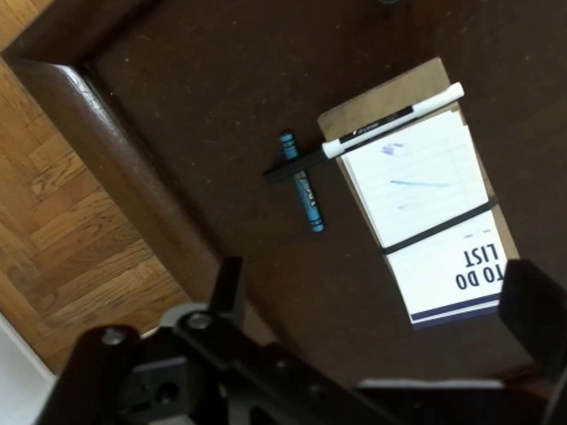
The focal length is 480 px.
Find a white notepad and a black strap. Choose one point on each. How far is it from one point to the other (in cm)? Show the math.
White notepad: at (415, 169), depth ~ 29.6 cm
Black strap: at (478, 210), depth ~ 29.8 cm
Difference in the image plane ~ 4.7 cm
Depth difference = 29.8 - 29.6 = 0.2 cm
Straight-line distance = sqrt(difference in the image plane**2 + depth difference**2) = sqrt(4.7**2 + 0.2**2) = 4.7 cm
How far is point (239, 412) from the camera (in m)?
0.10
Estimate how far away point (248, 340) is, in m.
0.10
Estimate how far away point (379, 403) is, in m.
0.08
